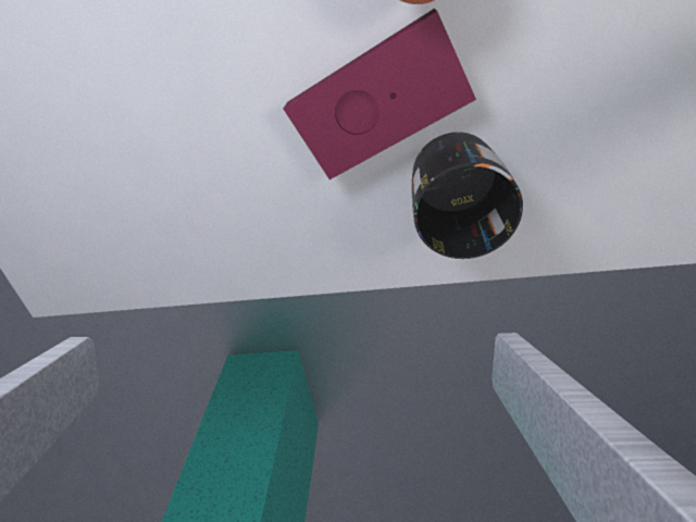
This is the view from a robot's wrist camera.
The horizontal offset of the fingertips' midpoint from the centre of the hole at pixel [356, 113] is 0.8 cm.
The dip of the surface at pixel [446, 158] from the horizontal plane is 89°.
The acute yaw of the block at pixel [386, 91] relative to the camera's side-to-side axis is 31°.
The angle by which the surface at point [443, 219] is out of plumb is 4°.
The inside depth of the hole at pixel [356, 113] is 0.5 cm.
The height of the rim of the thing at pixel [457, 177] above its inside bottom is 7.4 cm.
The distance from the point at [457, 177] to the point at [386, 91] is 10.1 cm.
